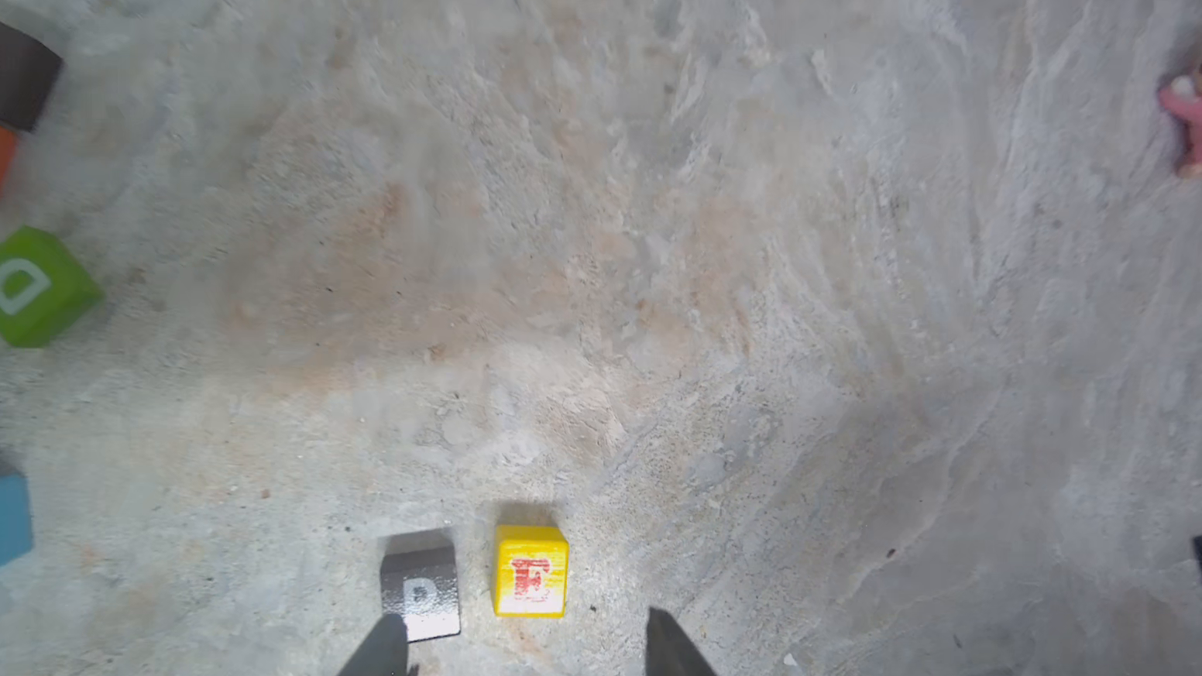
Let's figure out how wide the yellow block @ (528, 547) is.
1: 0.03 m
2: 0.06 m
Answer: 1
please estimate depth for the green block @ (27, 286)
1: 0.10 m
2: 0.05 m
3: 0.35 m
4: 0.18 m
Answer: 4
